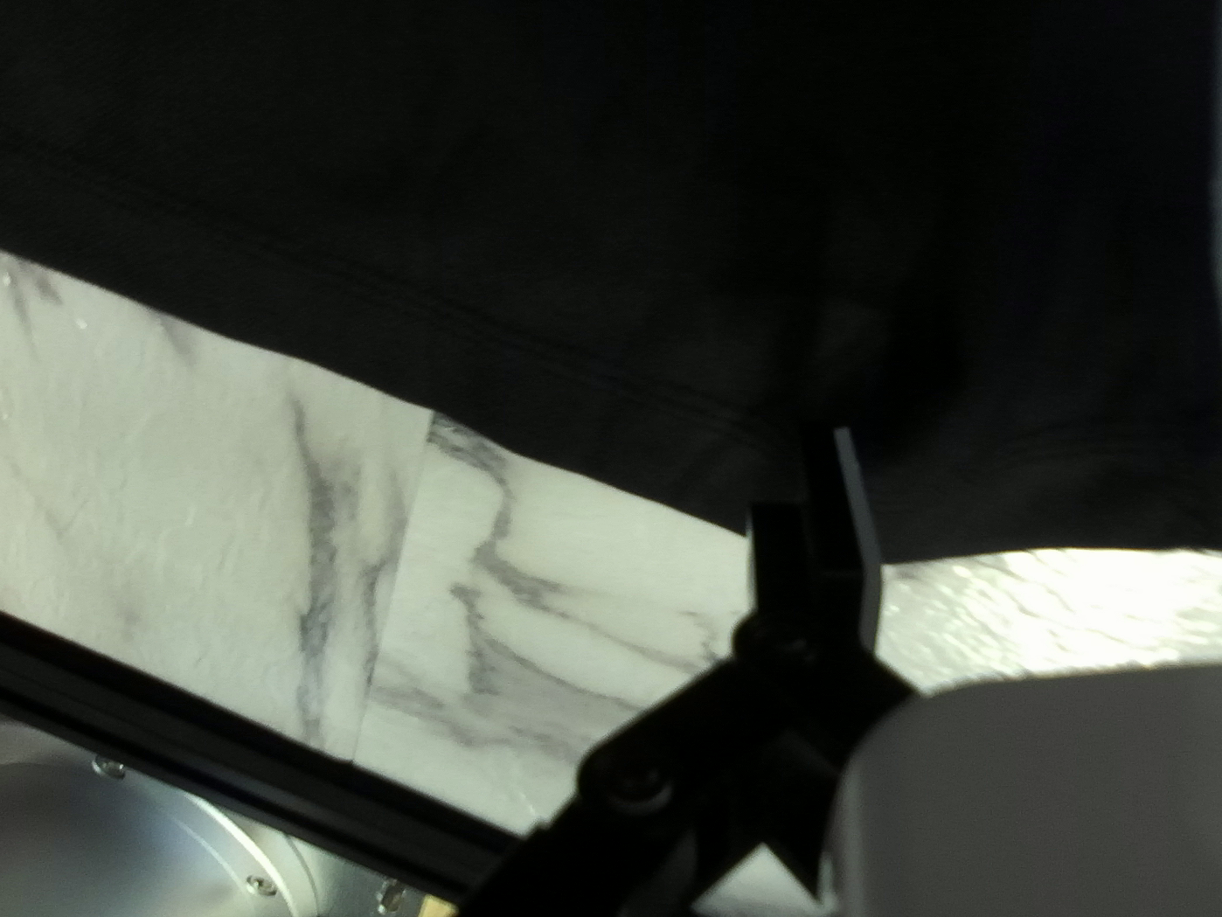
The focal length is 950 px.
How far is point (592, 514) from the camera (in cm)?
19.5
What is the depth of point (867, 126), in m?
0.144
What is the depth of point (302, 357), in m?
0.186
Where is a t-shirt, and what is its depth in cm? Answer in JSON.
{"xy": [662, 213], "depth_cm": 15.7}
